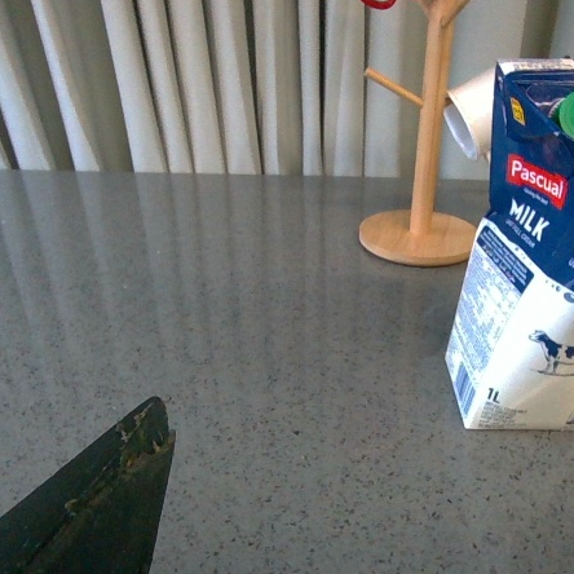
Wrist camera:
the milk along-axis distance ahead of gripper: 152 millimeters
the milk side relative to gripper (left/right): Right
